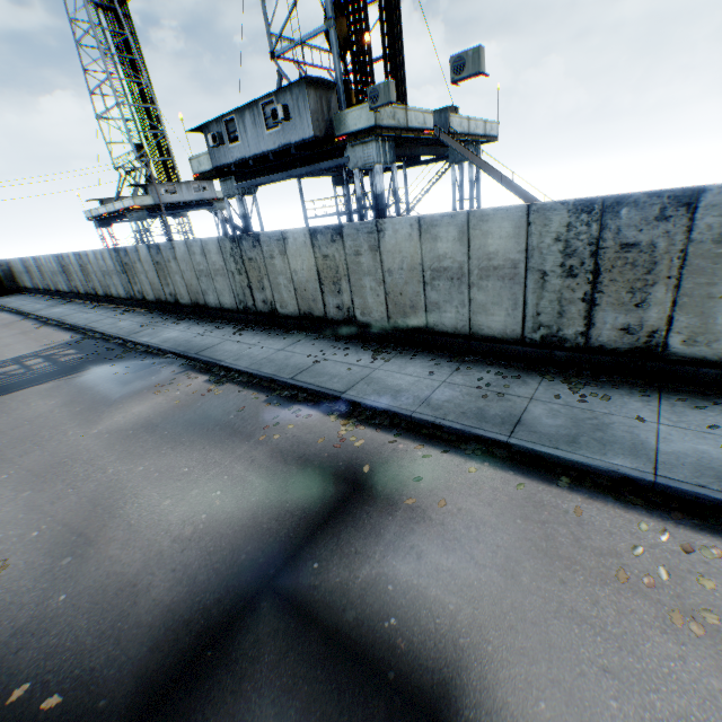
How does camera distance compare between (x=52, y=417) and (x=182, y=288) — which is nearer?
(x=52, y=417)

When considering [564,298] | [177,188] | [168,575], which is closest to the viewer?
[168,575]

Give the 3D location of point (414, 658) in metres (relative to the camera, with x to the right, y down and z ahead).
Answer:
(0.53, 2.94, 3.57)

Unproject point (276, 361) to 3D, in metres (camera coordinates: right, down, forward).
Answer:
(-2.47, 0.02, 10.61)

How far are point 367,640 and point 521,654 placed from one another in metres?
1.51

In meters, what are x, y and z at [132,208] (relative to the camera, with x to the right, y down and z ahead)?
(-21.67, -14.50, 34.25)

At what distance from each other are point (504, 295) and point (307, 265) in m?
6.10

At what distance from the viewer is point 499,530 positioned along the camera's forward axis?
473 centimetres

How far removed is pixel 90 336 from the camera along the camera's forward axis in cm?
1728

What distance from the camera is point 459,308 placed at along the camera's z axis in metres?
8.83

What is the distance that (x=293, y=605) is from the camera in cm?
421

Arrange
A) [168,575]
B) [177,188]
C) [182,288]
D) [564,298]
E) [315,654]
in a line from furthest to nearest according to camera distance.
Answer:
[177,188], [182,288], [564,298], [168,575], [315,654]

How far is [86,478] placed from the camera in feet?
23.0

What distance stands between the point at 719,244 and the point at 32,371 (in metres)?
19.9

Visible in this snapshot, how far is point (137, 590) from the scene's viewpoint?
15.3 ft

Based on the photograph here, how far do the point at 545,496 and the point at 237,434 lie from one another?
19.2 ft

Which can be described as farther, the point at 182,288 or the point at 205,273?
the point at 182,288

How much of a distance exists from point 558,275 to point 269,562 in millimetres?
7219

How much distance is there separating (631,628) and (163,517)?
625 centimetres

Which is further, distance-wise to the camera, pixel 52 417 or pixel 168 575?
pixel 52 417

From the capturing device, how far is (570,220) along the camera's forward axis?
22.2ft

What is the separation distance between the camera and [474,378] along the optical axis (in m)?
8.07

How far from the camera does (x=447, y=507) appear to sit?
5191 mm
